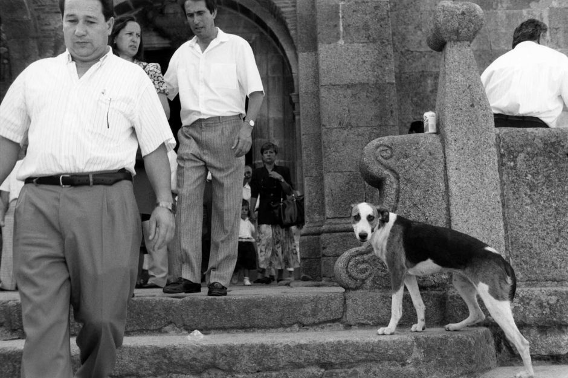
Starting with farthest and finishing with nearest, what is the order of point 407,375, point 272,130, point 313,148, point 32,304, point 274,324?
point 272,130
point 313,148
point 274,324
point 407,375
point 32,304

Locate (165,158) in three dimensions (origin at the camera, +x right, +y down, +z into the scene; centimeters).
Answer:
(-57, -15, 347)

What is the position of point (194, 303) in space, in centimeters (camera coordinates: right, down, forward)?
(-62, 80, 510)

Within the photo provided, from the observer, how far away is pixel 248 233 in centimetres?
919

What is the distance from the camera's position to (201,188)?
566cm

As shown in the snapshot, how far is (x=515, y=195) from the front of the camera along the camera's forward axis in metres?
5.41

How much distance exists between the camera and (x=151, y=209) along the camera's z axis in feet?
17.2

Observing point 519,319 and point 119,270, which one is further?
point 519,319

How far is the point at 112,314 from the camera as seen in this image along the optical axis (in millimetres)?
3150

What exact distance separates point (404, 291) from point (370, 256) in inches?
14.2

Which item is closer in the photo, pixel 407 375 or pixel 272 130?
pixel 407 375

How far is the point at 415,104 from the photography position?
9.83m

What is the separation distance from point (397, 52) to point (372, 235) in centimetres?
548

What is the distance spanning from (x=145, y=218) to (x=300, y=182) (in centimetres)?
540

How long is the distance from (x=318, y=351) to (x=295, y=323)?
77 cm

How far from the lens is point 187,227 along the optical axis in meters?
5.52

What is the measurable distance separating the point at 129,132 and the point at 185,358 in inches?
64.3

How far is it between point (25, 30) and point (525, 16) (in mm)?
6757

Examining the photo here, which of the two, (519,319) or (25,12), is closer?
(519,319)

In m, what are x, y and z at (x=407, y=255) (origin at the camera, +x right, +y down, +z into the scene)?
(0.83, 0.45, 4.88)

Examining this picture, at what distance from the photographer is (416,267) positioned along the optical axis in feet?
15.9

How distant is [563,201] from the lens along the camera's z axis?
5367 mm

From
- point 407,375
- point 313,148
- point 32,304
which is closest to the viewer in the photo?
point 32,304
